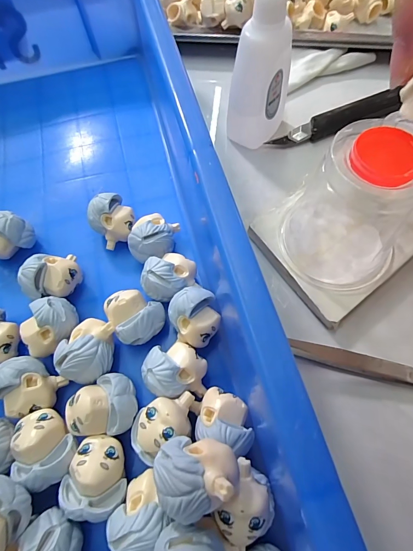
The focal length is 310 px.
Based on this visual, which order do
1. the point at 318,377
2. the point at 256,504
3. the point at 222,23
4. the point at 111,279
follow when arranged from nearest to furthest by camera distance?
the point at 256,504, the point at 318,377, the point at 111,279, the point at 222,23

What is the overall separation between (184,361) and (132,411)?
2.9 centimetres

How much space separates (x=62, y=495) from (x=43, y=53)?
0.931 feet

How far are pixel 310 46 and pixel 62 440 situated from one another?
298 millimetres

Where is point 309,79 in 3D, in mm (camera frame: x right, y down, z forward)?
(78, -147, 235)

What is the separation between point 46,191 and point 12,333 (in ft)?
0.314

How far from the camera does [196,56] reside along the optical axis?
256 mm

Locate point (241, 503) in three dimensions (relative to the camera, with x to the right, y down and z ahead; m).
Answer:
(0.012, 0.077, 0.106)

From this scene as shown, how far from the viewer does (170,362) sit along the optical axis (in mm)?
130

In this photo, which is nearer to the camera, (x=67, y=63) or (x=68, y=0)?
(x=68, y=0)

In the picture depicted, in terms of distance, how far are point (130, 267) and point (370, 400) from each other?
137mm

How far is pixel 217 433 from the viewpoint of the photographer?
0.117 metres

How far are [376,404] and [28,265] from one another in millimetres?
176

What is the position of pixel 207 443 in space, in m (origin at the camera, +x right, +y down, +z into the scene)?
(0.000, 0.058, 0.108)

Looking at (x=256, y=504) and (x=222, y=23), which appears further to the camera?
(x=222, y=23)

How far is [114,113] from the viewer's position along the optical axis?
8.93 inches

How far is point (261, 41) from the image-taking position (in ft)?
0.525

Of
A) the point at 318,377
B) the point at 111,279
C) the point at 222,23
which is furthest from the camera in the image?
the point at 222,23

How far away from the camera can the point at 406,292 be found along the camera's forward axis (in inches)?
6.66

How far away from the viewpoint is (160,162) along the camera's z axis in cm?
20.5

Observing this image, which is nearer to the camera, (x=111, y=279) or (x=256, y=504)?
(x=256, y=504)

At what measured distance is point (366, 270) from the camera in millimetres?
161

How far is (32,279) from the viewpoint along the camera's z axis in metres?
0.148
